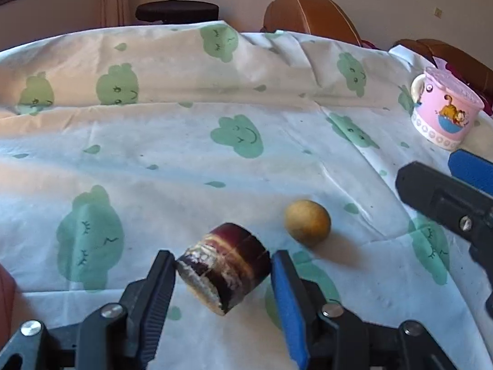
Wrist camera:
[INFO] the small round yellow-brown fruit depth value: 15.4 centimetres
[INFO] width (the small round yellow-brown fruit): 3.1 centimetres
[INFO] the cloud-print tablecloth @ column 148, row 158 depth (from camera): 20.7 centimetres
